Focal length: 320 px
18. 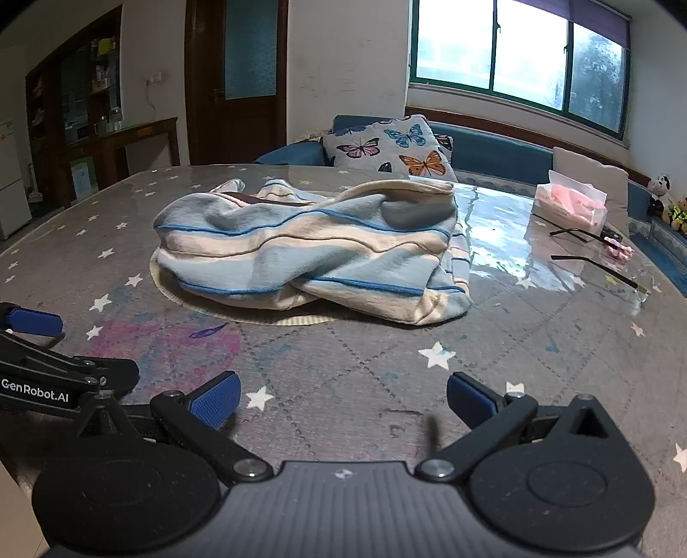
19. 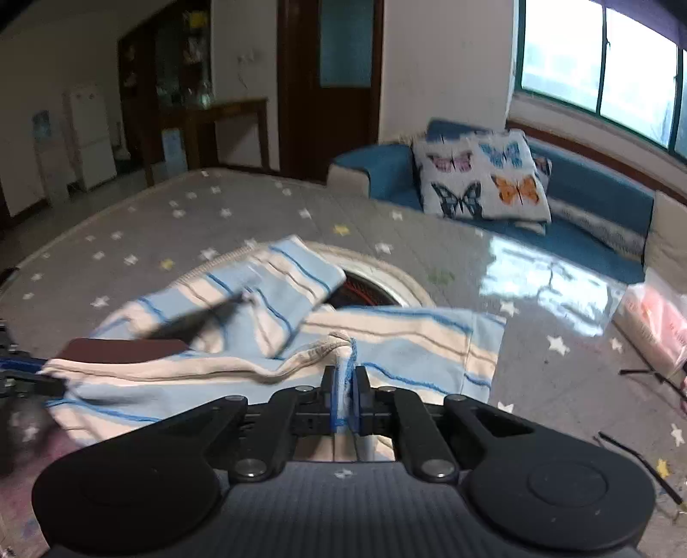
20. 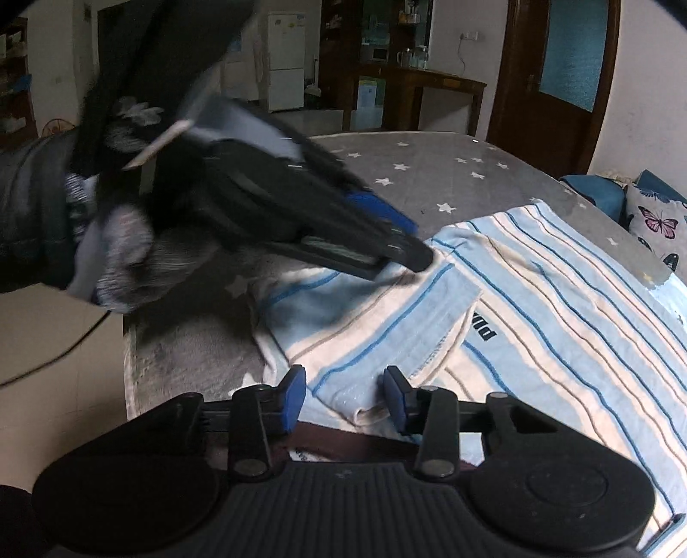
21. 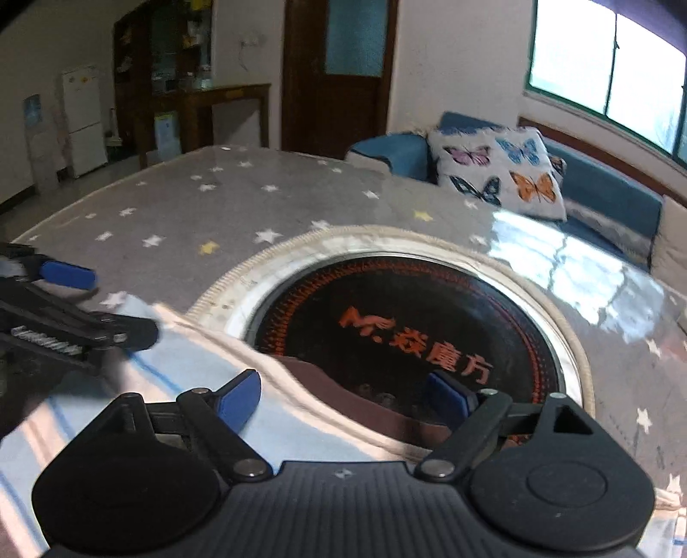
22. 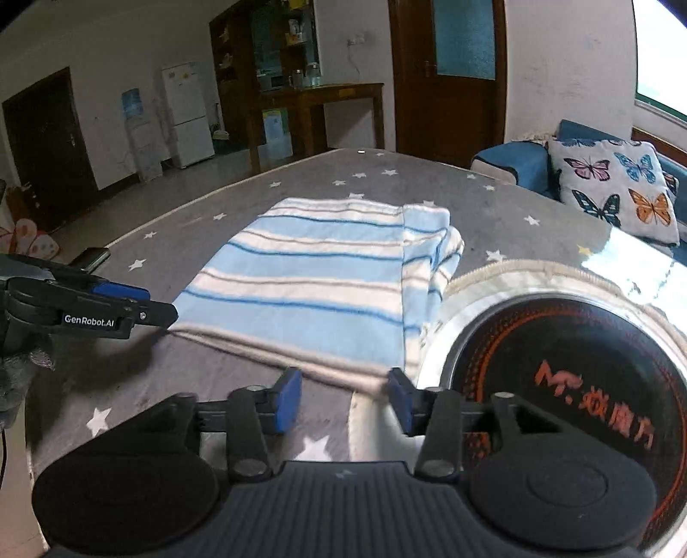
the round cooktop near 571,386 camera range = 0.17 m
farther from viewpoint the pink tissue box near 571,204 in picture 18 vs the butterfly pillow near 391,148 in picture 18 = The butterfly pillow
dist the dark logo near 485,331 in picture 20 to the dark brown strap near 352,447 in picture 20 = 0.12 m
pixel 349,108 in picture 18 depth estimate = 1.81 m
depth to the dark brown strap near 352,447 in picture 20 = 0.14 m
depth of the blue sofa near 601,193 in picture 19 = 1.19 m
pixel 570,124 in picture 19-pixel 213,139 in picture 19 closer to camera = Pixel 570,124 in picture 19
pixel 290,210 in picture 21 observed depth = 0.36 m
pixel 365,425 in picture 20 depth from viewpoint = 0.15 m
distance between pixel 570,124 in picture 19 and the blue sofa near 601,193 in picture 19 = 0.78 m
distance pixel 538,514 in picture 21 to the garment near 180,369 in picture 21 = 0.19 m
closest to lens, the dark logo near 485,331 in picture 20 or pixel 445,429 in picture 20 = Pixel 445,429 in picture 20
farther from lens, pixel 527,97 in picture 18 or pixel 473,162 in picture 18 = Pixel 527,97 in picture 18
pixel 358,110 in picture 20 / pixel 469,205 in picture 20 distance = 4.02 m
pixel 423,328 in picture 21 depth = 0.23 m
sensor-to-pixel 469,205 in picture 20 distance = 0.35 m
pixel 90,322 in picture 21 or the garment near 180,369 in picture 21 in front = Pixel 90,322 in picture 21
